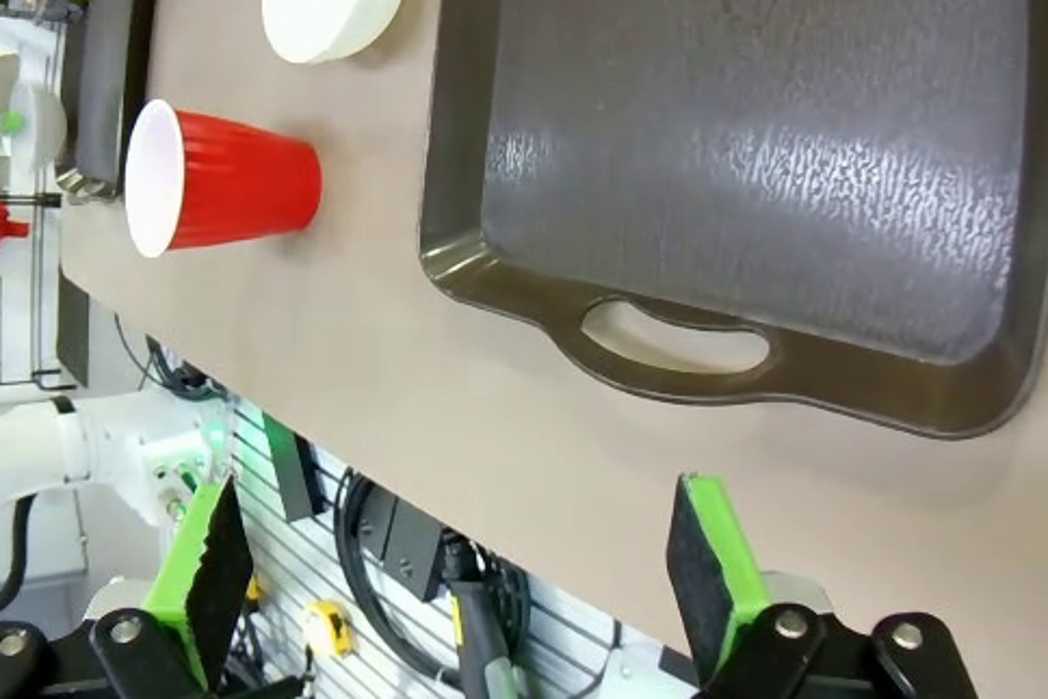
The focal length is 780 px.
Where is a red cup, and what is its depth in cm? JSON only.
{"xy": [211, 180], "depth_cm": 44.3}
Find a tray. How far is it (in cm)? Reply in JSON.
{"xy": [754, 50], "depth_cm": 27.7}
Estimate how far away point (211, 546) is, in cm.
11.8
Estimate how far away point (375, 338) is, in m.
0.467
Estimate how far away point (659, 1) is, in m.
0.308
